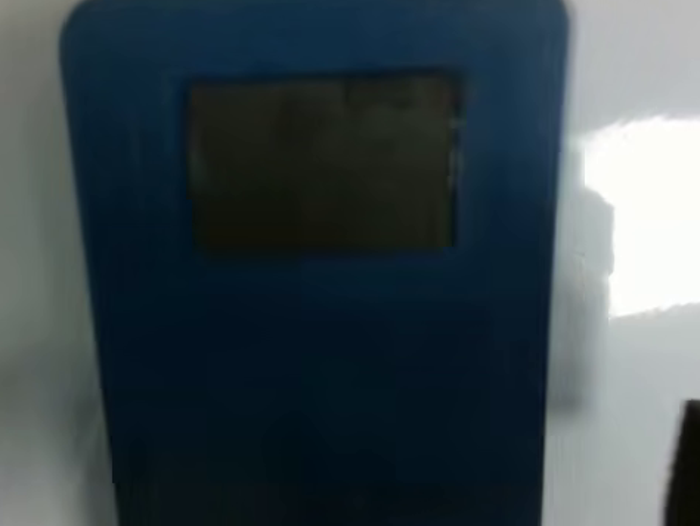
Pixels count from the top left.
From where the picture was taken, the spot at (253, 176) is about 10.4 cm away.
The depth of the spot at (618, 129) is 13.1 cm.
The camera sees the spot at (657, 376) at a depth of 14.2 cm.
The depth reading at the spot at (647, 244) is 13.6 cm.
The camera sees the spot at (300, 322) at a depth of 11.0 cm.
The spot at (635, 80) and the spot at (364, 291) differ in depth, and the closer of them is the spot at (364, 291).
